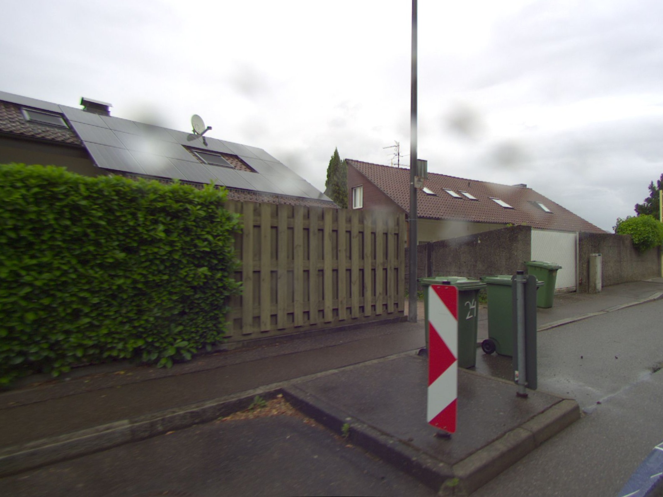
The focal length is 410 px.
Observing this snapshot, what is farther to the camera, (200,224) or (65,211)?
(200,224)

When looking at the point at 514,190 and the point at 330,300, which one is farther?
the point at 514,190

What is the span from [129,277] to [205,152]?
11097mm

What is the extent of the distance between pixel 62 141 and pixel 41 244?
8.26m

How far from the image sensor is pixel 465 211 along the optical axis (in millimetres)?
22719

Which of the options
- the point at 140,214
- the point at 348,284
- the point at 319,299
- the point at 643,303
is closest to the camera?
the point at 140,214

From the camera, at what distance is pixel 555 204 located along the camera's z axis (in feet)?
102

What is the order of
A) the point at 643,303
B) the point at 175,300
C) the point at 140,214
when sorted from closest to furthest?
the point at 140,214
the point at 175,300
the point at 643,303

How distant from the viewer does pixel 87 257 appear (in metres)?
4.22

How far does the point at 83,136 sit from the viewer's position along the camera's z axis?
11100mm

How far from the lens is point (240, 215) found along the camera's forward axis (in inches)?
214

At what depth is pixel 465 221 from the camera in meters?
22.4

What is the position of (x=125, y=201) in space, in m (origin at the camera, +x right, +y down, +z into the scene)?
(-2.23, -0.49, 4.49)

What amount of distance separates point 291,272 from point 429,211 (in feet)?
52.0

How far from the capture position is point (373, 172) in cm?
2386

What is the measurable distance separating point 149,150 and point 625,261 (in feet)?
53.9

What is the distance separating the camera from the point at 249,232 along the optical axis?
551 cm

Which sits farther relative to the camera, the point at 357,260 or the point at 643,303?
the point at 643,303

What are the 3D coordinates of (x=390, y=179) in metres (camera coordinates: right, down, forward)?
(3.41, -3.80, 23.59)

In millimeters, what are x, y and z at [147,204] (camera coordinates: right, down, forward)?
(-2041, -474, 4597)

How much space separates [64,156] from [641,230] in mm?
19600

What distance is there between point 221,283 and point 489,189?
27.3 m

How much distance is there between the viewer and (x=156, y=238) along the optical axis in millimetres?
4643
